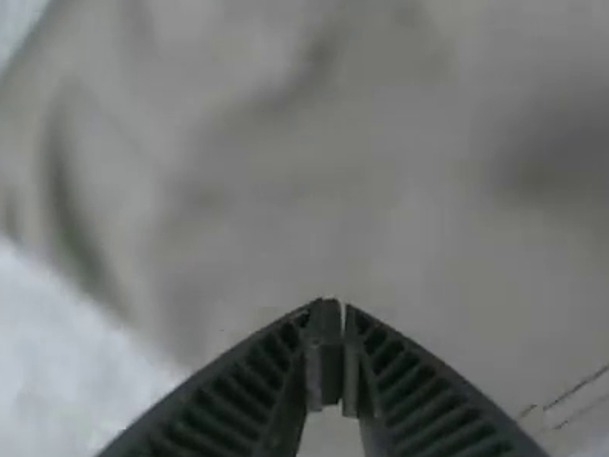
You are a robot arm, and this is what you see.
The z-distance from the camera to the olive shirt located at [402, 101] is 0.173 m.
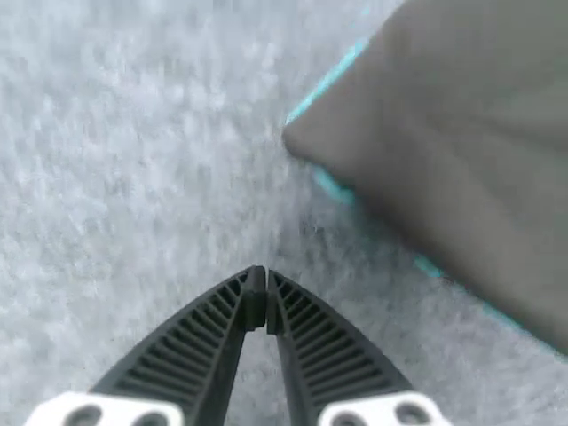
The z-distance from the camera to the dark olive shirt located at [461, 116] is 0.122 m.
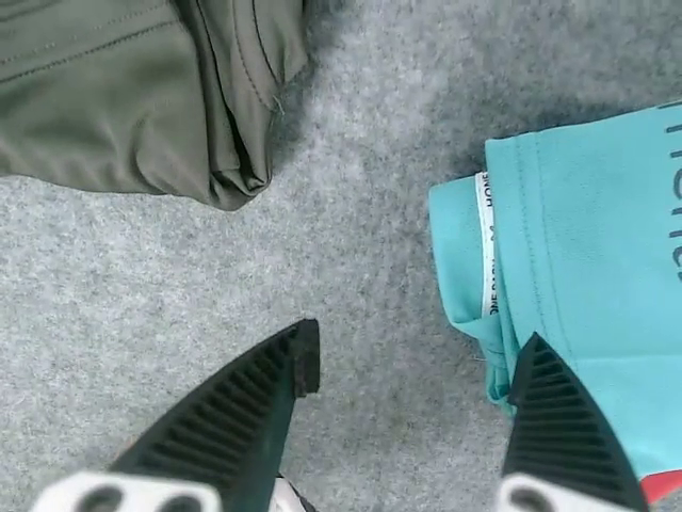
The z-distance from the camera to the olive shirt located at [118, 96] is 0.188 m.
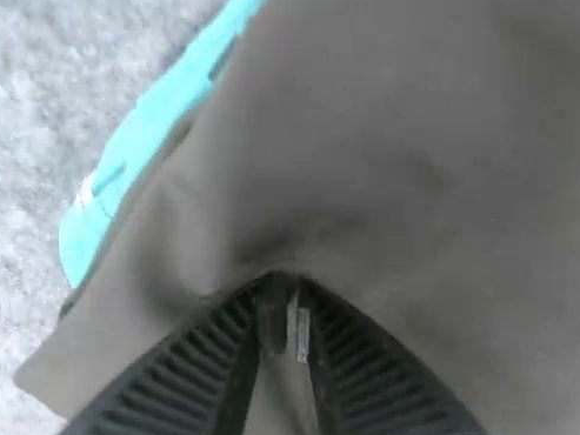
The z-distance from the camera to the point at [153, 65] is 0.173 m.
